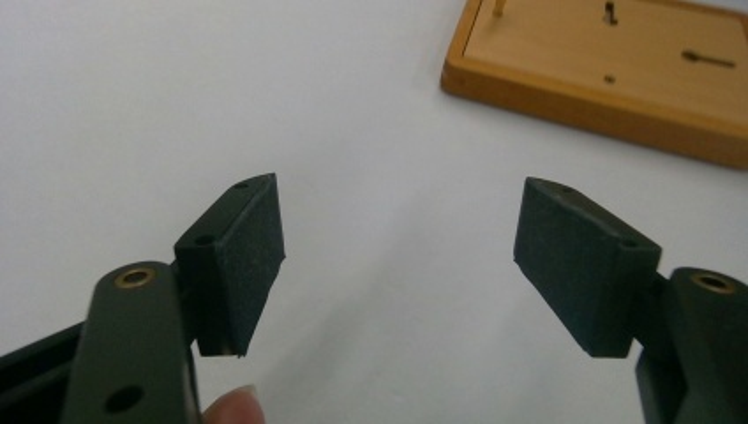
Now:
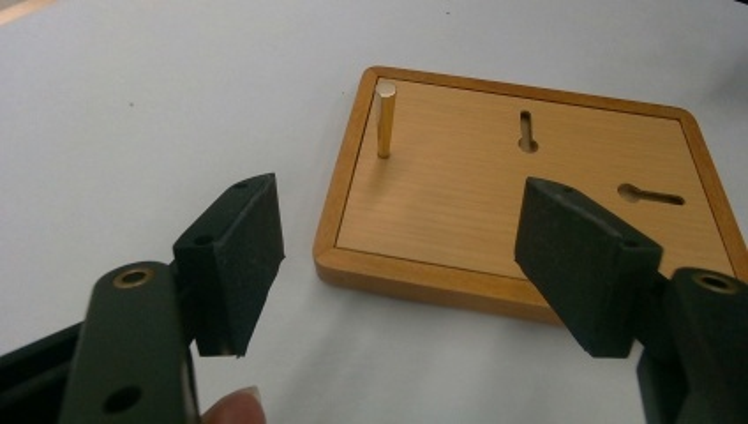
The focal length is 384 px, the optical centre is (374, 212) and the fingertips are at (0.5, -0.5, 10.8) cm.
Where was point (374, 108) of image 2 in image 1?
out of view
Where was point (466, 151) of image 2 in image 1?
[561, 19]
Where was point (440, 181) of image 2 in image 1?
[540, 32]
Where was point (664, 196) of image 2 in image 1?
[719, 61]
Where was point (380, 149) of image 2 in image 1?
[495, 8]
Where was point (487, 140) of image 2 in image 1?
[578, 15]
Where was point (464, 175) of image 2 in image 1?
[559, 32]
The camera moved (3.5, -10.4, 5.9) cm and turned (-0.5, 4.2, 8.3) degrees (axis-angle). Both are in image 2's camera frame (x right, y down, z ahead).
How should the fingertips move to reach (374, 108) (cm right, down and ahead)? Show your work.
Match in image 1: out of view, so can't triangulate
Depth by eye ≈ 19.1 cm
Right of the camera = (x - centre x) × depth / focal length = (374 - 374) × 19.1 / 384 = 0.0 cm
Down from the camera = (y - centre y) × depth / focal length = (108 - 212) × 19.1 / 384 = -5.2 cm
Offset = (right, down, depth) - fingertips = (0.0, -5.2, 19.1) - (0.5, -0.5, 10.8) = (-0.5, -4.7, 8.3) cm
If I closed now, would that point be between the fingertips? no
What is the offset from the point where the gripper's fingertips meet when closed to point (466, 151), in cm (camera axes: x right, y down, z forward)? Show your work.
Match in image 1: (561, 19)
Lens distortion: small
Corrected for the turn = (561, 19) rotated by (0.5, -4.2, -8.3) degrees = (499, -2)
Parallax in y = -2 - 151 = -153 px
Pixels from centre = -2 - 212 = -214 px
Depth = (focal length × move down - pixels from centre × move ahead) / parallax = (384 × (-10.4) - (-214) × 5.9) / (-153) = (-3993.6 - (-1262.6)) / (-153) = -2731 / (-153) = 17.8 cm
Right of the camera = (x - centre x) × depth / focal length = (466 - 374) × 17.8 / 384 = 4.3 cm
Down from the camera = (y - centre y) × depth / focal length = (151 - 212) × 17.8 / 384 = -2.8 cm
Offset = (right, down, depth) - fingertips = (4.3, -2.8, 17.8) - (0.5, -0.5, 10.8) = (3.8, -2.3, 7.0) cm
If I closed now, would that point be between the fingertips? no
